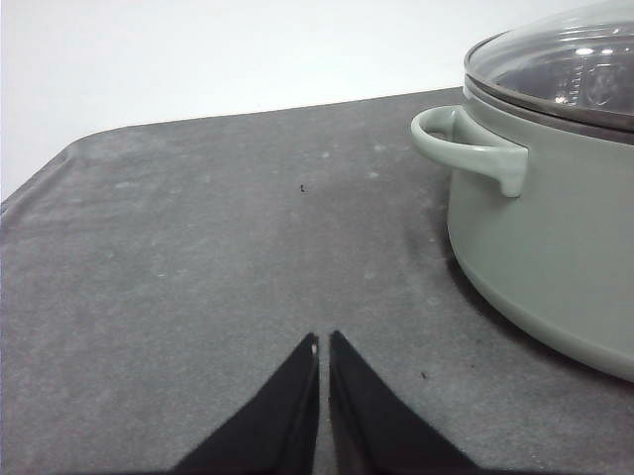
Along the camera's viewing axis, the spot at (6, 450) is 10 inches out.
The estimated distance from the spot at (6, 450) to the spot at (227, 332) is 5 inches.
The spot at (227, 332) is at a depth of 12 inches.
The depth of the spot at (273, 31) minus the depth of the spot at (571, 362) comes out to 16 inches.
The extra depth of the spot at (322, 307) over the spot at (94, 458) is 3 inches.
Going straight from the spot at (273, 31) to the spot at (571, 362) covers 23 inches.
